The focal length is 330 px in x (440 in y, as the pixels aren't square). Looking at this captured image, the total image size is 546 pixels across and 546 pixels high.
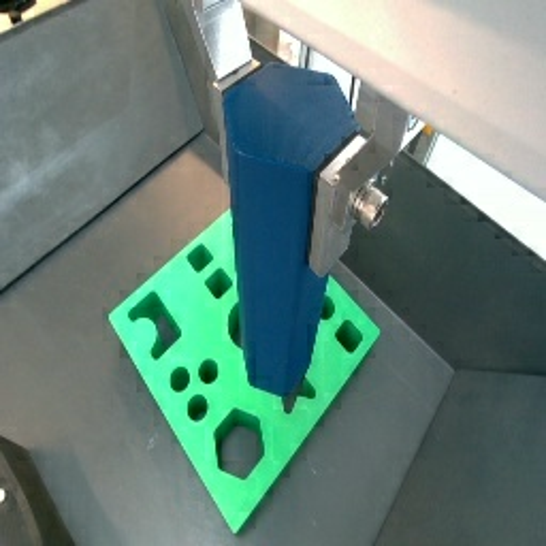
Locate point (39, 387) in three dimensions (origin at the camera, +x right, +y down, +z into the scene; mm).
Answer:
(-277, 104, 401)

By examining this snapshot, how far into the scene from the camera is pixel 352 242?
1.536ft

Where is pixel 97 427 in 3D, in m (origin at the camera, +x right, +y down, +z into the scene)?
(-0.198, 0.135, 0.385)

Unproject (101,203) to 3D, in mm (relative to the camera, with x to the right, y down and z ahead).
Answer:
(-254, -80, 508)

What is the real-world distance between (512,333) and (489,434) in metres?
0.087

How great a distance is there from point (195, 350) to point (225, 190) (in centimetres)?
23.7

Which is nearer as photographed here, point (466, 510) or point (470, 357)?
point (466, 510)

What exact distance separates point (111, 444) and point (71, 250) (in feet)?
0.752

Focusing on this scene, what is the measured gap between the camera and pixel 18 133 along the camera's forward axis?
0.454 m

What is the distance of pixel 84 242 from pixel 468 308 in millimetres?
522

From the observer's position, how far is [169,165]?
1.841 ft

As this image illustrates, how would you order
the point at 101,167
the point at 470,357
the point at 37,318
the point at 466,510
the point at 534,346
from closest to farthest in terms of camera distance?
the point at 466,510 < the point at 534,346 < the point at 470,357 < the point at 37,318 < the point at 101,167

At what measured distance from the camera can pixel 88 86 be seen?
1.635 feet

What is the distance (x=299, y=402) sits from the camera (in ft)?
1.169

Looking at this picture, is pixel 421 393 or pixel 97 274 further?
pixel 97 274

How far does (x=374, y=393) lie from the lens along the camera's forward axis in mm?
415

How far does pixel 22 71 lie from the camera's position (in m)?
0.457

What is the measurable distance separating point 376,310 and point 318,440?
161 millimetres

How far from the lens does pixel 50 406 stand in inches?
15.45

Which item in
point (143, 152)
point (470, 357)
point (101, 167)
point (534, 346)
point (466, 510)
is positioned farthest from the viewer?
point (143, 152)

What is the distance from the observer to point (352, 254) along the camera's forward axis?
477 mm

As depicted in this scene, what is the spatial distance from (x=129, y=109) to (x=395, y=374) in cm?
49.5
